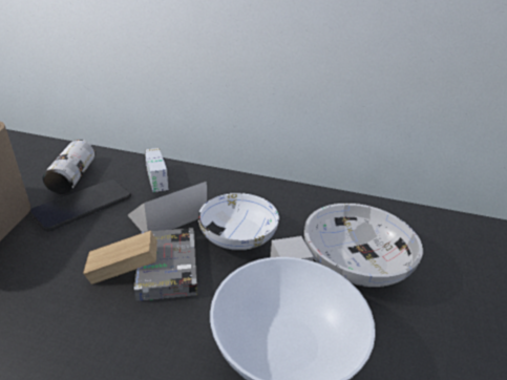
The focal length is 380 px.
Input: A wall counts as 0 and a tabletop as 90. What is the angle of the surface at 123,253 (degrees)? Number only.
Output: 71
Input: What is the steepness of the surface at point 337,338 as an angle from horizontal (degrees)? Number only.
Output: 37
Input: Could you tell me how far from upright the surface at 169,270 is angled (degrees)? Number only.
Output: 90
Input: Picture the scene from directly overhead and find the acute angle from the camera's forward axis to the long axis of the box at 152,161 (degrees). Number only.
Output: 22
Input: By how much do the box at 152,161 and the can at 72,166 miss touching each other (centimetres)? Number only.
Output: 11
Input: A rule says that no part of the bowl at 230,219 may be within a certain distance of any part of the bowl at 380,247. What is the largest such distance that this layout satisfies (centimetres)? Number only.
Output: 4
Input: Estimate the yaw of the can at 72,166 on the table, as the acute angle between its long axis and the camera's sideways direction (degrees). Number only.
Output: 88
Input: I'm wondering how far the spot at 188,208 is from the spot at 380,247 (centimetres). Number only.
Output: 32
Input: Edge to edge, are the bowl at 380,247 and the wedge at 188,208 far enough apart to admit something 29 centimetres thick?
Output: No.
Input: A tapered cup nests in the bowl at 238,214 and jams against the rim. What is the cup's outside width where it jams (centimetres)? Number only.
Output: 12
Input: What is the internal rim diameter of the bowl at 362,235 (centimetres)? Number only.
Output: 16
